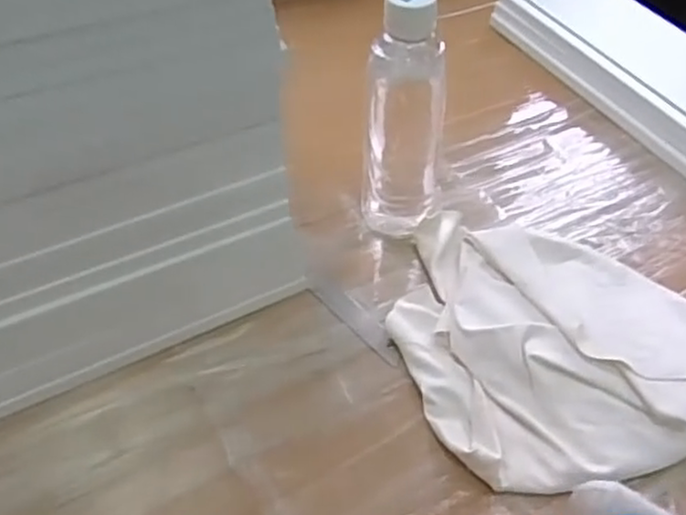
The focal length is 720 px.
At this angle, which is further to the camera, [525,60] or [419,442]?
[525,60]

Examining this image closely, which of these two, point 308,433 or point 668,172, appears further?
point 668,172

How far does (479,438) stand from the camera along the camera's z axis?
43.5cm

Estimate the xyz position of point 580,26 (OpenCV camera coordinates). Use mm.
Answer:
(241, -233, 709)

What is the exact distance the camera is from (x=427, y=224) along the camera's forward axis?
54.8 centimetres

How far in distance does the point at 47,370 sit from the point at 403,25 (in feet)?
1.018

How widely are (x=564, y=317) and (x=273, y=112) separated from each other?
0.734 ft

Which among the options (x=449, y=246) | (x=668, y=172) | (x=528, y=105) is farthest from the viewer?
(x=528, y=105)

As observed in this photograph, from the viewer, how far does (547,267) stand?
0.508 meters

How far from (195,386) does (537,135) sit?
0.388 metres

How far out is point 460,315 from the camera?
476 mm

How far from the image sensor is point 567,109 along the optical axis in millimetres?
677

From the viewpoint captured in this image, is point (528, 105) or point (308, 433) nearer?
point (308, 433)

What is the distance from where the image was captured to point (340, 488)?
0.430 m

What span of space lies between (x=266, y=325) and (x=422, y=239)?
13.5cm

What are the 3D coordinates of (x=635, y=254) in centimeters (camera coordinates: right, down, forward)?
(23.3, -0.2, 55.4)

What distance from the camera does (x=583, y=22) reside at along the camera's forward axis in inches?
28.00

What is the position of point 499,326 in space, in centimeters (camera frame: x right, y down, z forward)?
(10.1, 4.4, 45.7)

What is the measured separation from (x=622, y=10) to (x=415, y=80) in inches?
14.51

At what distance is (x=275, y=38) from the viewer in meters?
0.372

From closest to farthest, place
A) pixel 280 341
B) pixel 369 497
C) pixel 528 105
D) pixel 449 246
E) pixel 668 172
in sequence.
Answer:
pixel 369 497 → pixel 280 341 → pixel 449 246 → pixel 668 172 → pixel 528 105

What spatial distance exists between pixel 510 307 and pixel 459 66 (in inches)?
13.30

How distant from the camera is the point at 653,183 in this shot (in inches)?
23.40
